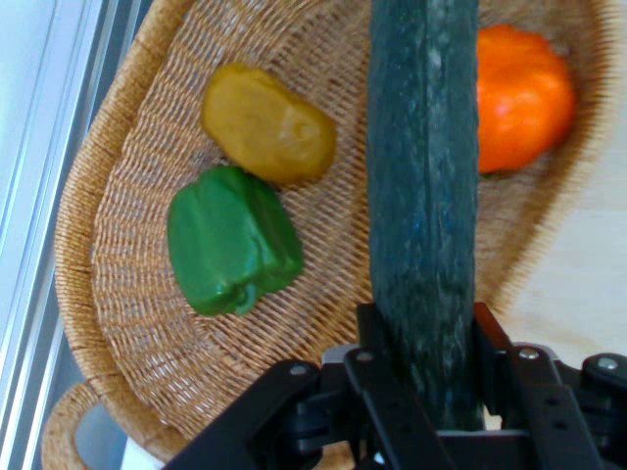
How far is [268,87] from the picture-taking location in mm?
348

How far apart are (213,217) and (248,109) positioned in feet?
0.223

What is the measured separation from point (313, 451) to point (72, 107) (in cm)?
43.8

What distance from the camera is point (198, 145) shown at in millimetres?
413

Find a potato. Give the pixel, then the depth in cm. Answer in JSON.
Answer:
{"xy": [266, 123], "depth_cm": 34.7}

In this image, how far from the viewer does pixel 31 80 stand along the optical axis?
49.8cm

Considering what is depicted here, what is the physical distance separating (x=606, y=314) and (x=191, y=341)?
0.843 feet

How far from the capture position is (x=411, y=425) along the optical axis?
0.104m

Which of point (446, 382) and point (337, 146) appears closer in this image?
point (446, 382)

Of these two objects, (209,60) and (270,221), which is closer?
(270,221)

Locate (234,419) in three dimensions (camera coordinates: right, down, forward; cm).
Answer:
(-1.5, 3.5, 11.4)

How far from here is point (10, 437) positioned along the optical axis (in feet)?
1.584

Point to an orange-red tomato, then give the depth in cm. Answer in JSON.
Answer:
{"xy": [521, 97], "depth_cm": 28.7}

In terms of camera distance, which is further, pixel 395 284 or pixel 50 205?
pixel 50 205

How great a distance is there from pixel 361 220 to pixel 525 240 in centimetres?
11.6

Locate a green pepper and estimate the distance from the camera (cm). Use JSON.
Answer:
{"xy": [232, 243], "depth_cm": 33.3}

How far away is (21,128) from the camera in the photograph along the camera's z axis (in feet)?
1.630

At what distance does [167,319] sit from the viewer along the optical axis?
405mm

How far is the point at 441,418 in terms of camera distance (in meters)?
0.154

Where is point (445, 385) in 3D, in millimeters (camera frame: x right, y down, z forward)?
(34, 39, 154)
